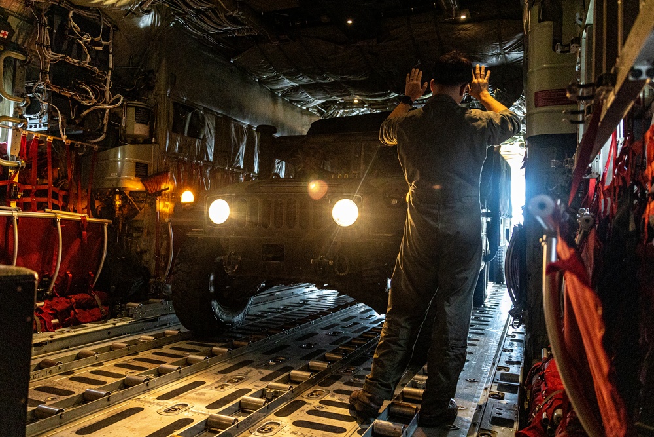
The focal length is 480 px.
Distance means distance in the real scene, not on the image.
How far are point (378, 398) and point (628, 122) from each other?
174 centimetres

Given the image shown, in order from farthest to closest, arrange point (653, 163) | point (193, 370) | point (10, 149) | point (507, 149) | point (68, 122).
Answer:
point (507, 149) > point (68, 122) > point (10, 149) > point (193, 370) > point (653, 163)

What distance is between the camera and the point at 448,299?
96.9 inches

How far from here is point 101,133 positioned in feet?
20.2

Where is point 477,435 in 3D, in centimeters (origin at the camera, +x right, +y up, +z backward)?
(72, -103, -231)

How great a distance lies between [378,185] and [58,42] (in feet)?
14.6

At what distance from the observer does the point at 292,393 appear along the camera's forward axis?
2.86m

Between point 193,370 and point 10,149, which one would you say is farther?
point 10,149

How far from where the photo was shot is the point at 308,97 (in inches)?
261

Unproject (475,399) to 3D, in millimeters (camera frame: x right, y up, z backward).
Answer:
(871, -1062, -2852)

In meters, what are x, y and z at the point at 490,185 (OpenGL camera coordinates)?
(1.65, 0.33, -4.89)

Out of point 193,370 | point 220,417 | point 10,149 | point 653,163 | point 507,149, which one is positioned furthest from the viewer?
point 507,149

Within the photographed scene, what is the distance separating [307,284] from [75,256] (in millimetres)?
3296

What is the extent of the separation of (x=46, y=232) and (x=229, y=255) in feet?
8.40

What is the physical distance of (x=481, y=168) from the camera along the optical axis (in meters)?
2.54

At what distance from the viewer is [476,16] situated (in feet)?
15.9

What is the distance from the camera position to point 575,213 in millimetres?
2338

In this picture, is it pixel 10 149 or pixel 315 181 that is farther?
pixel 10 149

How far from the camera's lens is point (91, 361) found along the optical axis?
3.48 metres

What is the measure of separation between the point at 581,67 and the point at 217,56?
5.61m

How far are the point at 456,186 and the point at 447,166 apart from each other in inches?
4.3

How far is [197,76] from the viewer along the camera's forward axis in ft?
22.1

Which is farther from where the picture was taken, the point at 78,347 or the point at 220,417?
the point at 78,347
